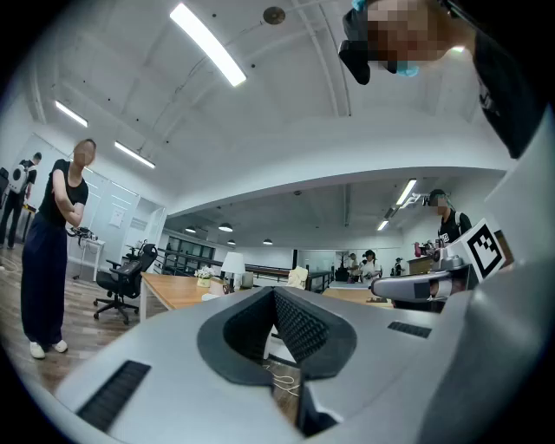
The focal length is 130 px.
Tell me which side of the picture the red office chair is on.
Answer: The office chair is black, and it's on the left.
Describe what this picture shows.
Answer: A fisheye view over a grey gripper shows a bright, white-ceilinged workspace with several people, tables, a black office chair and a black-and-white square marker.
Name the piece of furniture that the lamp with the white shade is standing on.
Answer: A wooden table
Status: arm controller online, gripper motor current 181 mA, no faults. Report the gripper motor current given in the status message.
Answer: 181 mA
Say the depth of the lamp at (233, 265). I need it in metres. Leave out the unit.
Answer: 1.00
